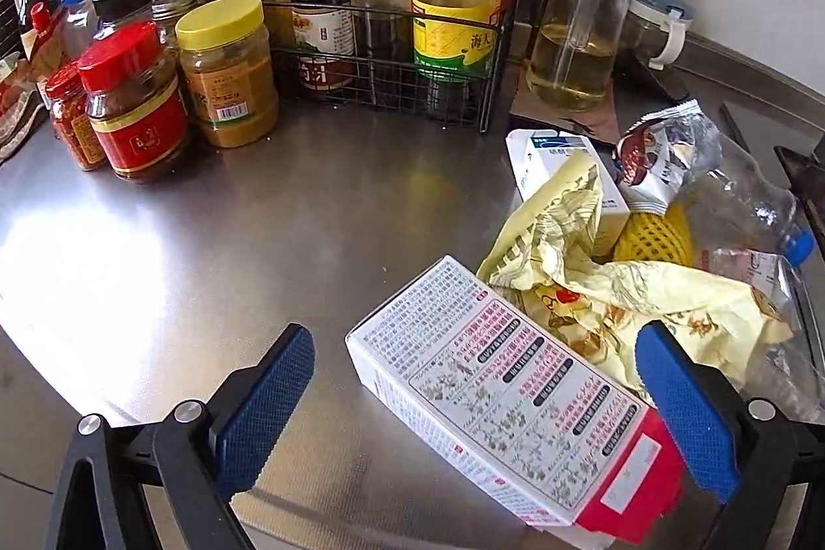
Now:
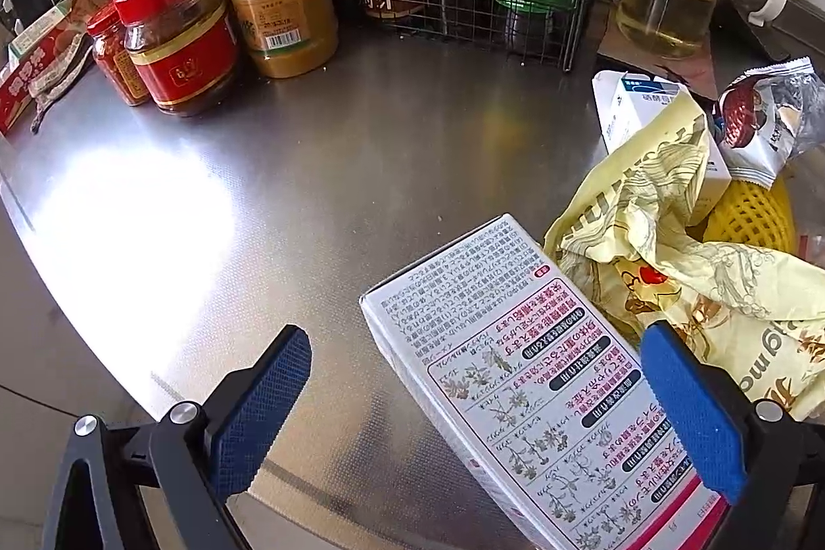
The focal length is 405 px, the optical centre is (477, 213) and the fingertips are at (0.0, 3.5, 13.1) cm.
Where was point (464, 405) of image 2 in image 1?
[441, 404]
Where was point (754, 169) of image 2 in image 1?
[649, 201]
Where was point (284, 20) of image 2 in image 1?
[233, 94]
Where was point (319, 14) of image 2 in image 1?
[263, 88]
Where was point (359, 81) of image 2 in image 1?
[296, 149]
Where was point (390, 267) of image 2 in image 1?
[357, 313]
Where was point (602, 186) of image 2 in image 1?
[519, 230]
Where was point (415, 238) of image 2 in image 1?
[359, 290]
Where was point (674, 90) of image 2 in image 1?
[577, 142]
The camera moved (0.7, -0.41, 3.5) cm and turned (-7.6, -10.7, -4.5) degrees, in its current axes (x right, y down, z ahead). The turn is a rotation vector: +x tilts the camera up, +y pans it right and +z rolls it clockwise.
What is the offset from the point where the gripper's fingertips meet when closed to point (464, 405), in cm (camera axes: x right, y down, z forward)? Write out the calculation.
In image 1: (441, 404)
Lens distortion: small
Corrected for the turn = (441, 404) rotated by (7.6, 10.7, 4.5) degrees = (505, 341)
Disparity in y = 341 - 405 = -64 px
Pixels from centre = 341 - 213 = 128 px
Depth = (focal length × move down - pixels from centre × move ahead) / disparity = (405 × (-0.41) - 128 × 3.5) / (-64) = (-166.05 - 448) / (-64) = -614.05 / (-64) = 9.6 cm
Right of the camera ≈ -0.3 cm
Down from the camera ≈ 5.0 cm
From the fingertips = (right, down, depth) - fingertips = (-0.3, 5.0, 9.6) - (0.0, 3.5, 13.1) = (-0.3, 1.5, -3.5) cm
Is that point where the fingertips would close? maybe
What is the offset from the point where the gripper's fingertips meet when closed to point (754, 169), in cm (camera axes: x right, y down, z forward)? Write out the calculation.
In image 1: (649, 201)
Lens distortion: too large to triangulate
Depth by eye ≈ 16.4 cm
Right of the camera ≈ 13.6 cm
Down from the camera ≈ -2.2 cm
From the fingertips = (right, down, depth) - fingertips = (13.6, -2.2, 16.4) - (0.0, 3.5, 13.1) = (13.6, -5.7, 3.3) cm
Is that point where the fingertips would close? no
